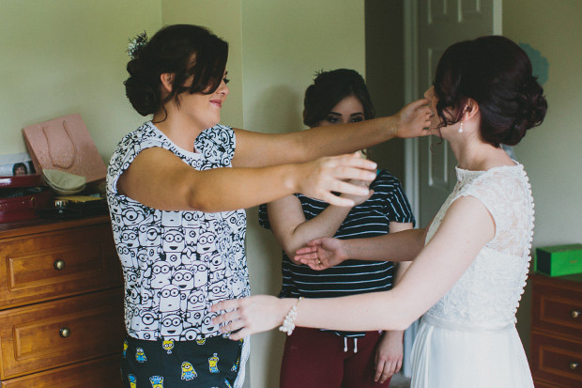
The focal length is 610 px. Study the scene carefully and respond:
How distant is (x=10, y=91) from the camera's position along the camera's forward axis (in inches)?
100

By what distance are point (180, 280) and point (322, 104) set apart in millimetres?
825

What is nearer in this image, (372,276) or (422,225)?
(372,276)

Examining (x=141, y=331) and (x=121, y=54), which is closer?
(x=141, y=331)

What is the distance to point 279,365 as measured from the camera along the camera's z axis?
97.8 inches

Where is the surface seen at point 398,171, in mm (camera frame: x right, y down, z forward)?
(749, -157, 4285)

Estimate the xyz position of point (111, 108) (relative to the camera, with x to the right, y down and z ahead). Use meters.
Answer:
(-0.83, -0.39, 2.82)

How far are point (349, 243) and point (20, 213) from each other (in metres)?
1.28

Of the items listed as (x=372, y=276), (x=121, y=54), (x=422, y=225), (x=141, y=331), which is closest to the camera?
(x=141, y=331)

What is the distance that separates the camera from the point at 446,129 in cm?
151

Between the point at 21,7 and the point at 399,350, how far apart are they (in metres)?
2.02

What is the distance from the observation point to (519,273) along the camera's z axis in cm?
150

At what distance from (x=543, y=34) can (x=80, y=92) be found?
7.52 ft

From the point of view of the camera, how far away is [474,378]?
1.51 meters

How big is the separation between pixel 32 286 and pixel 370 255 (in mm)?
1203

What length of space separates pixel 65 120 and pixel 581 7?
248cm

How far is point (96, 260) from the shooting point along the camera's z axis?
2299 mm

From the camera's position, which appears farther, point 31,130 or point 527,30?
point 527,30

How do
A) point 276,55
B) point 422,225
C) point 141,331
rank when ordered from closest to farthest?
point 141,331
point 276,55
point 422,225

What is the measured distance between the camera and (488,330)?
1.51m

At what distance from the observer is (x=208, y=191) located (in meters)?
1.21

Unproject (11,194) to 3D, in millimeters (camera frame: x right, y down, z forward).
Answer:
(-1040, 3, 2289)

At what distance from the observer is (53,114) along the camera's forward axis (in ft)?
8.71
